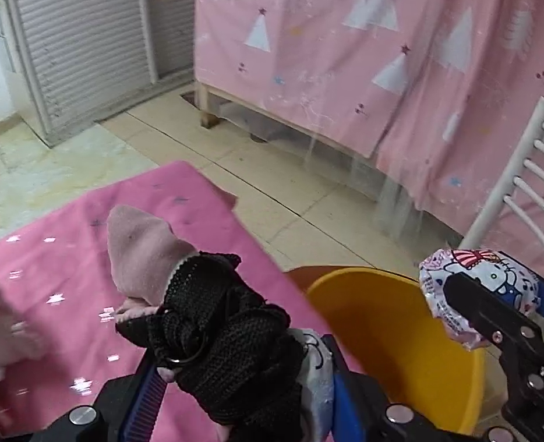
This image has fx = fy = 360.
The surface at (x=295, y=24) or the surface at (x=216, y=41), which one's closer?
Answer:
the surface at (x=295, y=24)
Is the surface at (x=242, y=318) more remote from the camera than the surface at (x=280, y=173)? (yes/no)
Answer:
no
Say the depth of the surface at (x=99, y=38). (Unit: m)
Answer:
1.57 m
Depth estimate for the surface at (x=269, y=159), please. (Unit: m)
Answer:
1.63 m
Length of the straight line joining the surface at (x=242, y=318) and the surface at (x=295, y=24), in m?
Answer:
1.35 m
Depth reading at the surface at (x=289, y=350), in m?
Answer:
0.09 m
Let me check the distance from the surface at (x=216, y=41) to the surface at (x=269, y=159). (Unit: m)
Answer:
0.59 m
